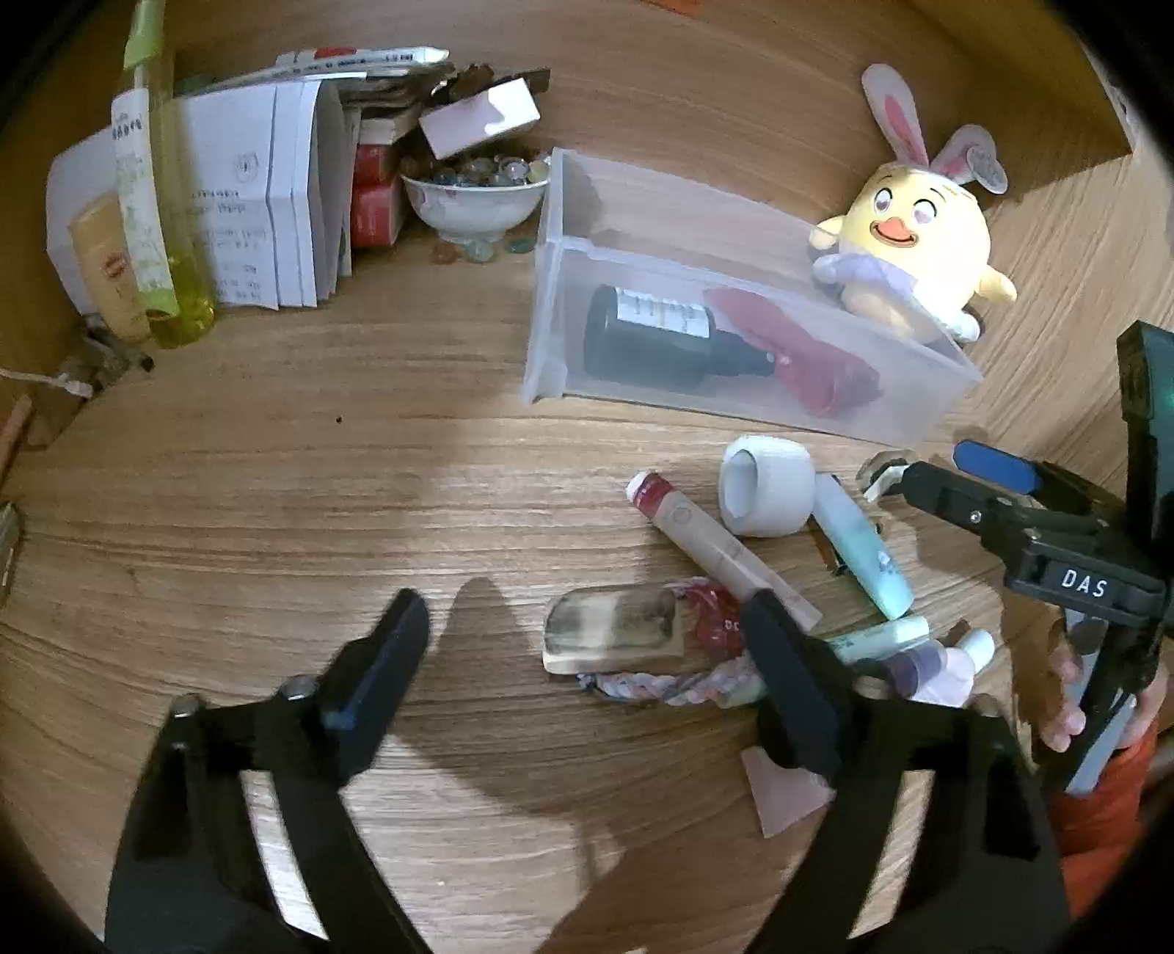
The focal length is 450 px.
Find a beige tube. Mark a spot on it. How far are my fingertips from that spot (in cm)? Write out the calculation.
Where the fingertips would meet: pixel (585, 591), depth ≈ 13.1 cm
Beige tube: pixel (716, 547), depth ≈ 14.3 cm
Forward = object depth - fingertip depth = 14.3 - 13.1 = 1.2 cm
Right of the fingertips ≈ 4.3 cm
Down from the fingertips ≈ -1.0 cm
Total distance = √(forward² + right² + down²) = √(1.2² + 4.3² + (-1.0)²) = 4.6 cm
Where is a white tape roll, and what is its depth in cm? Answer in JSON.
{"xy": [767, 494], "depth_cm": 15.0}
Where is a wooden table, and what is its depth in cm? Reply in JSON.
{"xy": [294, 514], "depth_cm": 14.0}
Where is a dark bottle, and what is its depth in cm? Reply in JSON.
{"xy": [661, 338], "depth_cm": 17.5}
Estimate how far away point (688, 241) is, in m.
0.28
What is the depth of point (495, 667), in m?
0.13
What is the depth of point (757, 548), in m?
0.17
